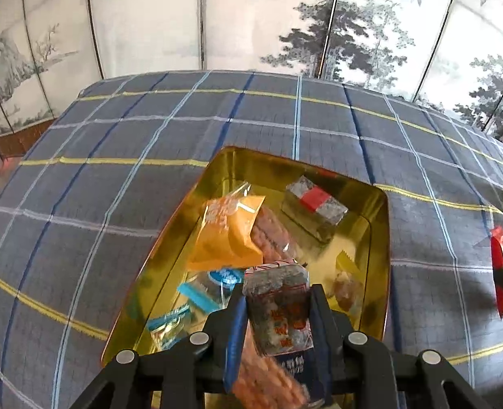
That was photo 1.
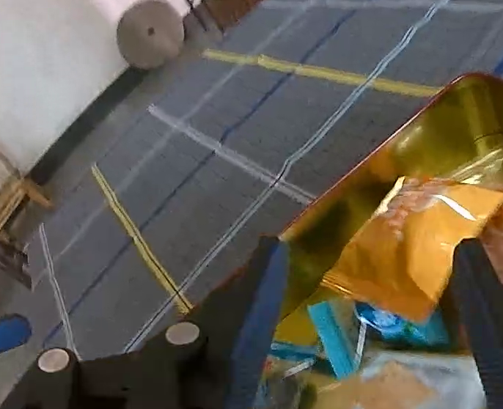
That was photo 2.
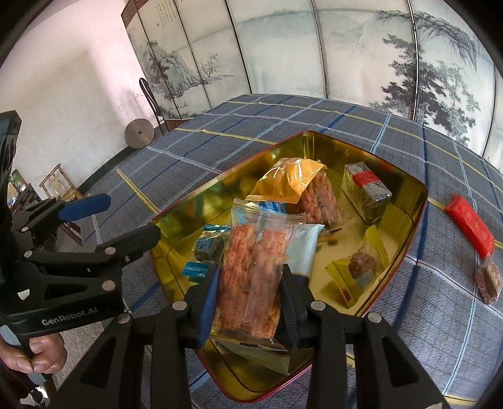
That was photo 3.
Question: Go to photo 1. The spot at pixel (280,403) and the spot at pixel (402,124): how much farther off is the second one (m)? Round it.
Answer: by 0.30 m

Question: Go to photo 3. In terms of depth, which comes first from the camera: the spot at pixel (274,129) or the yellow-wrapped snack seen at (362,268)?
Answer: The yellow-wrapped snack seen at (362,268) is nearer.

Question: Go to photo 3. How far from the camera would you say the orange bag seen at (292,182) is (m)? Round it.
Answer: That's 0.18 m.

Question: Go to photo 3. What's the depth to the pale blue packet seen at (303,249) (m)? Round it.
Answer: The depth is 0.15 m.

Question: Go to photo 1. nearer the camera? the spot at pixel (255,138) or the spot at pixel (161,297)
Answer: It looks like the spot at pixel (161,297) is nearer.

